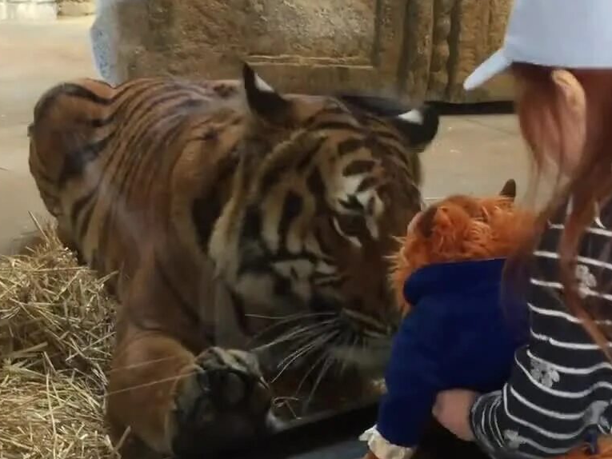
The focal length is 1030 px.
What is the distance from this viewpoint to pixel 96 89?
66.7 inches

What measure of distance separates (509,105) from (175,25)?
527 millimetres

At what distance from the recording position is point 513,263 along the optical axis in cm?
113

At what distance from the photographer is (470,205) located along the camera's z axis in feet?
4.73

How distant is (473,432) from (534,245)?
31 centimetres

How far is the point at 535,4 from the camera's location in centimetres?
103

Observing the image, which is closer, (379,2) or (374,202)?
(374,202)

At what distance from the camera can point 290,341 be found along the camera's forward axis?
1.57 metres

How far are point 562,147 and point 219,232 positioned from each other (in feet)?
2.10

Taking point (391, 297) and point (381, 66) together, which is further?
point (381, 66)

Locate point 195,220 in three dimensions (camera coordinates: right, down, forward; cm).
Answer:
(-17, -1, 157)

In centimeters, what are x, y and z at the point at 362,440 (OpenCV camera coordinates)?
(8, 31, 151)

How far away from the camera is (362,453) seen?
151 cm

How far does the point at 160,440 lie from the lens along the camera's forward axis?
1405 mm

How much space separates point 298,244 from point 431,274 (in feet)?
1.00

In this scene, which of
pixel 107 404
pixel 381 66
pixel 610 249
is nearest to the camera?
pixel 610 249

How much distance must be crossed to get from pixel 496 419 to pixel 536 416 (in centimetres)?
8

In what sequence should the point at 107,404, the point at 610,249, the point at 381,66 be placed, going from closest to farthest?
the point at 610,249, the point at 107,404, the point at 381,66

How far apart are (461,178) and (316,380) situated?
407mm

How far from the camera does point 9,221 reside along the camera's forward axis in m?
1.91

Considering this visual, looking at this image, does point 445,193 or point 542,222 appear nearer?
point 542,222

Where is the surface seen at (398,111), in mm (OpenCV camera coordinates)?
(155, -199, 1737)

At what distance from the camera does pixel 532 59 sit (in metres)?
1.04
